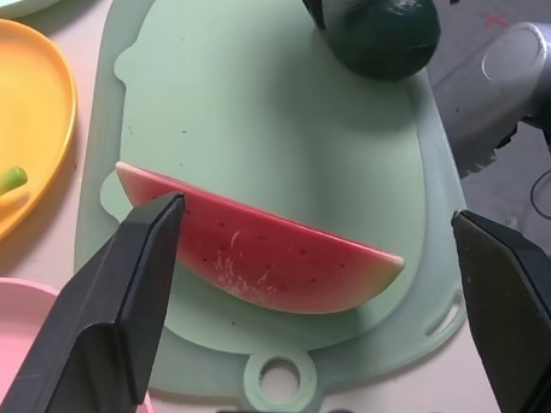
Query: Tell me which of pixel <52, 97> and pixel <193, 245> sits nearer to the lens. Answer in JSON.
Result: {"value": "pixel <193, 245>"}
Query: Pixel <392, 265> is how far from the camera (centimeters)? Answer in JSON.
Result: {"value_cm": 16.1}
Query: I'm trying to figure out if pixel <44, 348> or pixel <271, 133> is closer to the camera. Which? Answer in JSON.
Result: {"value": "pixel <44, 348>"}
